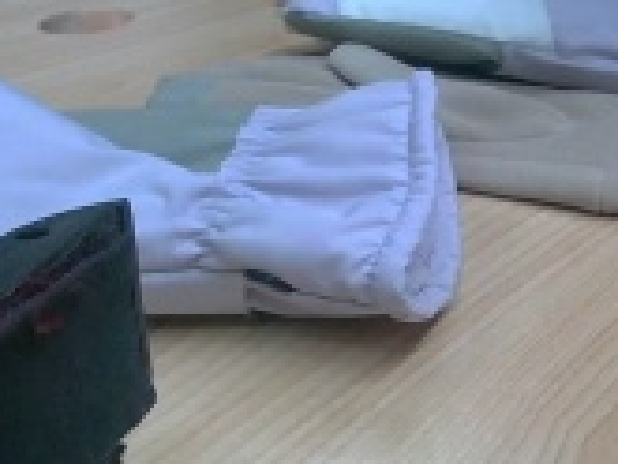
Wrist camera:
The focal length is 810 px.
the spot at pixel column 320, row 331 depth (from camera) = 21.6 cm.
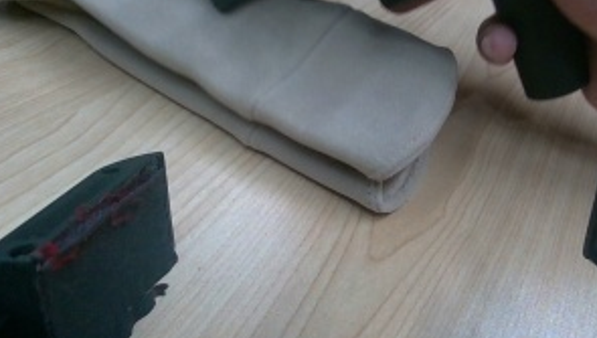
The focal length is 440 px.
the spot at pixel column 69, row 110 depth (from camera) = 18.2 cm.
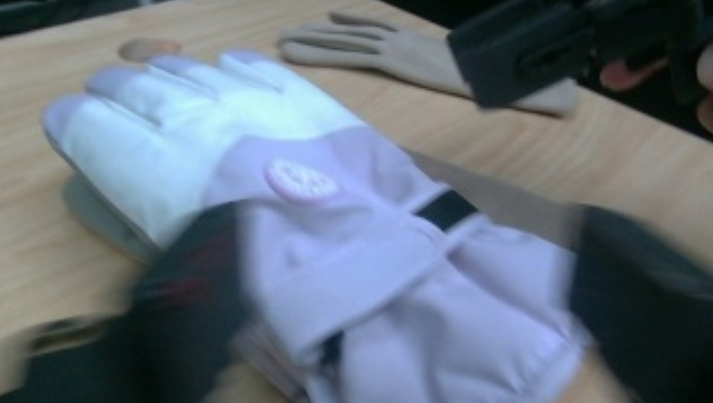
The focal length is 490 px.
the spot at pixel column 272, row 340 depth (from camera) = 14.6 cm.
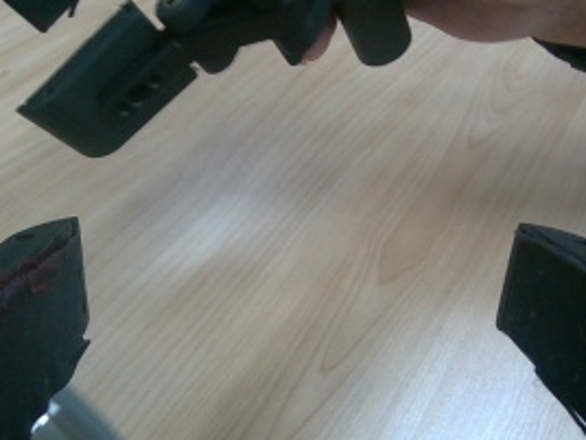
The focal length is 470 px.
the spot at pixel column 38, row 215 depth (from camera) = 24.6 cm.
